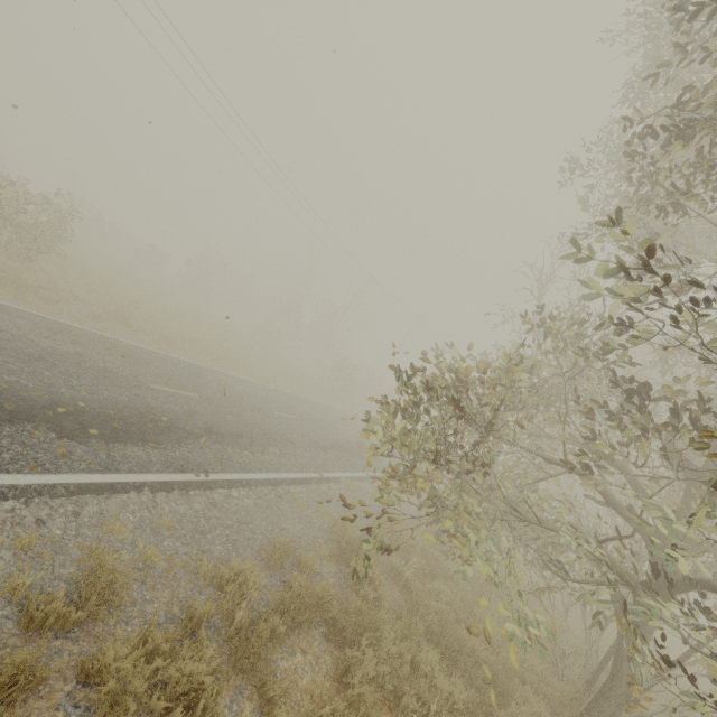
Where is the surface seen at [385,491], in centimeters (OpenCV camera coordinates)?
(39, 190, 513)

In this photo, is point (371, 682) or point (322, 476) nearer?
point (371, 682)

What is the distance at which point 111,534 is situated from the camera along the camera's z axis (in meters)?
4.78

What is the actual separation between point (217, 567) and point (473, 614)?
19.5 ft

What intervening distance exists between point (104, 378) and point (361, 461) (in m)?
9.50

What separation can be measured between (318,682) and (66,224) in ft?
67.7

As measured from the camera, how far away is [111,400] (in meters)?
7.48

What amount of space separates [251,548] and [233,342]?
19541 mm

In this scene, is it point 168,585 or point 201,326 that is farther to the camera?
point 201,326

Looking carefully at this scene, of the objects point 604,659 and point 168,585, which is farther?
point 604,659

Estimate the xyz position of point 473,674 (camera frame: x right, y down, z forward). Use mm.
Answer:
(1901, 5238, 5934)

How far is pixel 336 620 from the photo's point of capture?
5227 mm

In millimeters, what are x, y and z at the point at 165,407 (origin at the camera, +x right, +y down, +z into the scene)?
(-4662, 1176, 8648)

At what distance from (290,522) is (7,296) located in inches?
404

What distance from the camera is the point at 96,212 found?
33406 mm

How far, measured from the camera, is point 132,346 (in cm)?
1168

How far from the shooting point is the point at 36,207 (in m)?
15.9

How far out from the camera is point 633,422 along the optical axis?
485cm

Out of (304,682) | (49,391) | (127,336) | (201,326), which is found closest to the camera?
(304,682)

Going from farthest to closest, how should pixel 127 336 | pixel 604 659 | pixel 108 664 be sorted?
pixel 127 336
pixel 604 659
pixel 108 664

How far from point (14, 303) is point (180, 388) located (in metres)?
5.09

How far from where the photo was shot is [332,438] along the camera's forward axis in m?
15.0

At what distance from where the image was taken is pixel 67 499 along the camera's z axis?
4855 mm
